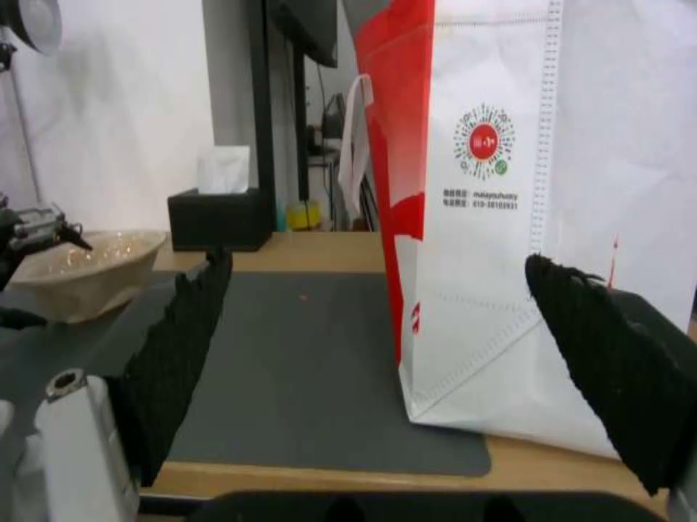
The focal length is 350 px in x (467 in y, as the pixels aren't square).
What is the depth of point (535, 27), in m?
0.271
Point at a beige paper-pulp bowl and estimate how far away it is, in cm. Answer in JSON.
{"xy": [76, 283], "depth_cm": 47.0}
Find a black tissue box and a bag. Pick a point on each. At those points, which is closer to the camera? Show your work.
Black tissue box: at (233, 222), depth ≈ 78.5 cm
Bag: at (526, 136), depth ≈ 27.5 cm
Comparison: 27.5 < 78.5
Closer to the camera: bag
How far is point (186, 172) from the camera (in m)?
0.942
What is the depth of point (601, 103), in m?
0.256
